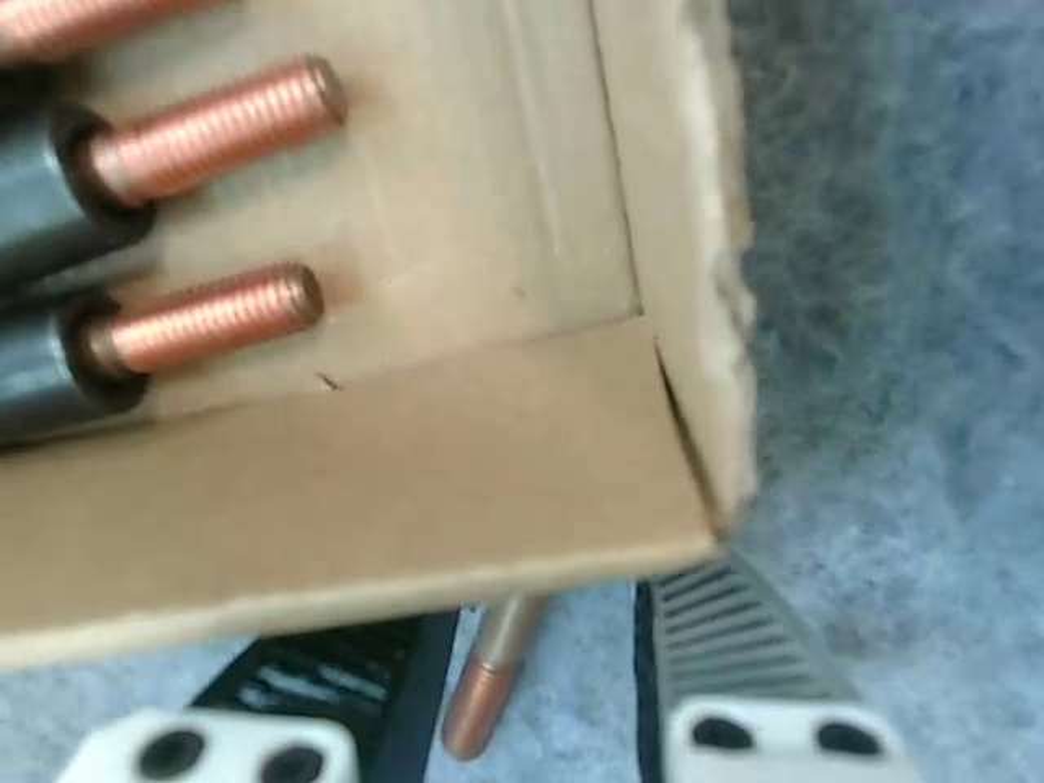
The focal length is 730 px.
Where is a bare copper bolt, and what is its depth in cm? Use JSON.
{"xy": [480, 685], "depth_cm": 14.4}
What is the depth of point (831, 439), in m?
0.12
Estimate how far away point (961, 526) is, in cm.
13.0
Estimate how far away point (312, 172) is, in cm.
11.7
